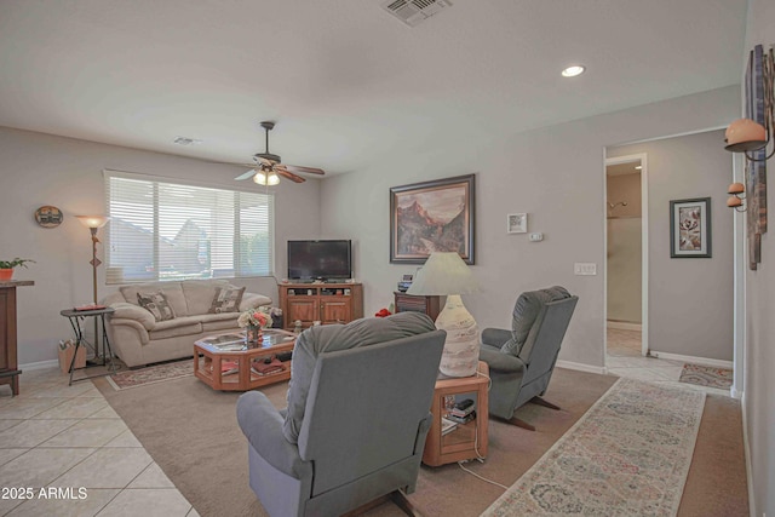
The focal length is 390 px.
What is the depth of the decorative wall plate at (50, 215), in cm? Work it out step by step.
Edge pixels: (34, 216), (63, 216)
True span ≈ 35.3 cm
Span in the image = 63 − 34 = 29 px
Depth = focal length × true span / span in the image = 390 × 35.3 / 29 = 474.7 cm
